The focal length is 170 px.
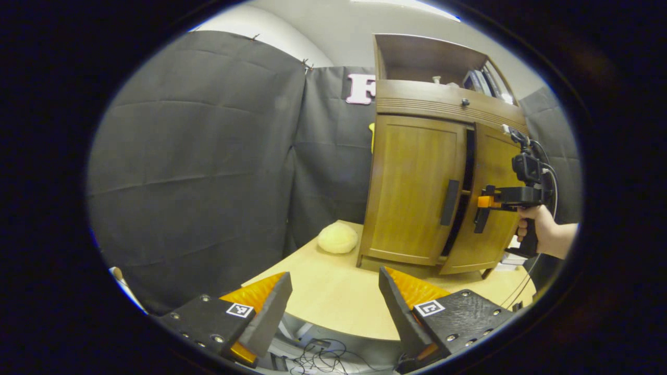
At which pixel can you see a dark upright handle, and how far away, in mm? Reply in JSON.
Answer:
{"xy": [449, 202], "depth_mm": 404}

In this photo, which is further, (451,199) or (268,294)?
(451,199)

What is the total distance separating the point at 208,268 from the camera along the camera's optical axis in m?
0.578

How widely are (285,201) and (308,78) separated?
1.104 meters

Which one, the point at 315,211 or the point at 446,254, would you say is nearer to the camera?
the point at 446,254

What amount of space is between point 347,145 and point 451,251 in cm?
91.1

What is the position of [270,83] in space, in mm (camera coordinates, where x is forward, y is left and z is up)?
(814, 411, 782)

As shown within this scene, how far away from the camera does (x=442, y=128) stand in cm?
39.0

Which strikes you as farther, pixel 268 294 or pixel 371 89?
pixel 371 89

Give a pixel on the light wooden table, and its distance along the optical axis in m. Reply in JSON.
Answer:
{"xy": [333, 292], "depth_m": 0.453}

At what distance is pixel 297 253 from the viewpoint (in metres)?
0.665

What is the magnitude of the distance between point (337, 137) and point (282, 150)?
0.378 meters

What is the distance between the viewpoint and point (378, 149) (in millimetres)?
471

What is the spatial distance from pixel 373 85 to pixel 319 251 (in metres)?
1.292

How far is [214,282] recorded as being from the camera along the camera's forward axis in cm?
59.0

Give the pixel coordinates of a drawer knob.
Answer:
[464, 102]

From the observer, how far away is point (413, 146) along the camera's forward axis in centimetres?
43.3

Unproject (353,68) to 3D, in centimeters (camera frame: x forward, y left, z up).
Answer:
(101.0, -15.6, 112.6)

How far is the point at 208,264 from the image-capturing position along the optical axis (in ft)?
1.922

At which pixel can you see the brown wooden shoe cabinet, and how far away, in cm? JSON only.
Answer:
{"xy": [416, 104], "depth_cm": 40.2}

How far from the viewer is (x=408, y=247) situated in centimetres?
48.6
